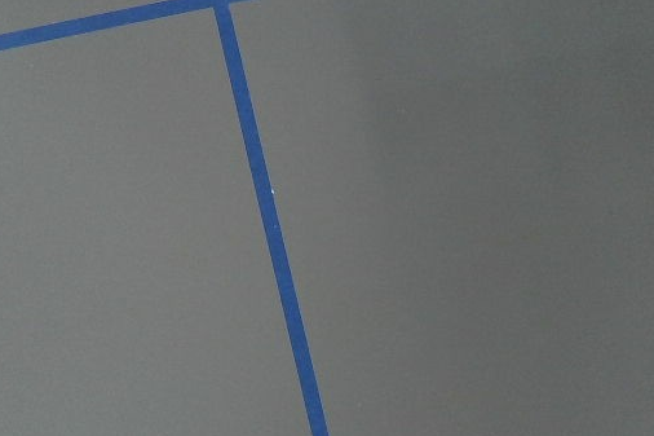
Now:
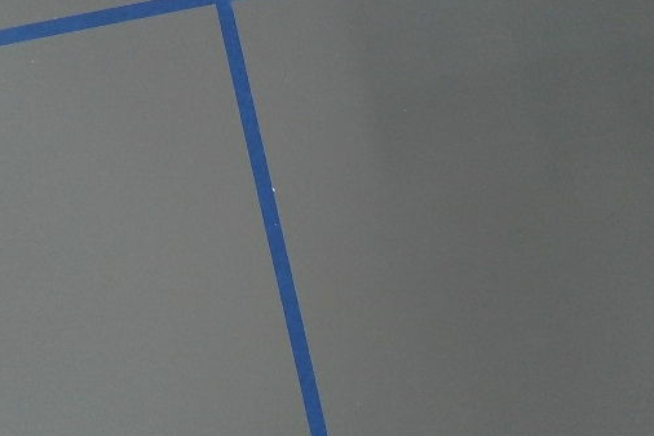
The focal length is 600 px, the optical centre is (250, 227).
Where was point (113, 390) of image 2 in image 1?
[114, 392]
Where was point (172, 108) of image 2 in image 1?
[171, 111]
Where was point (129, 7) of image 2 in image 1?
[128, 10]
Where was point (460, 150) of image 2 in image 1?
[459, 151]
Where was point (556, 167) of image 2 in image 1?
[555, 167]
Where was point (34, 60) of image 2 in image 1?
[33, 64]
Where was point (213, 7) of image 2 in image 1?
[211, 10]
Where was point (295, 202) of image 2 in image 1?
[294, 204]
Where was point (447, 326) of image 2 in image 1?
[448, 326]
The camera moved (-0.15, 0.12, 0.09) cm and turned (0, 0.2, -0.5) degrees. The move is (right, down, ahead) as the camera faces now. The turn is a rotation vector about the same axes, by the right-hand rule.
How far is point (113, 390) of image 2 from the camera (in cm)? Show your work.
Match in image 1: (114, 392)
Lens distortion: small
Corrected for the turn = (114, 392) rotated by (0, -0.2, 0.5) degrees = (110, 391)
Shift in x = 110 - 113 = -3 px, too small to triangulate
Depth by eye ≈ 36.7 cm
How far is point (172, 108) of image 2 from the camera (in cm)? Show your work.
Match in image 1: (171, 111)
Lens distortion: small
Corrected for the turn = (171, 111) rotated by (0, -0.2, 0.5) degrees = (170, 110)
Shift in x = 170 - 172 = -2 px, too small to triangulate
Depth by eye ≈ 37.5 cm
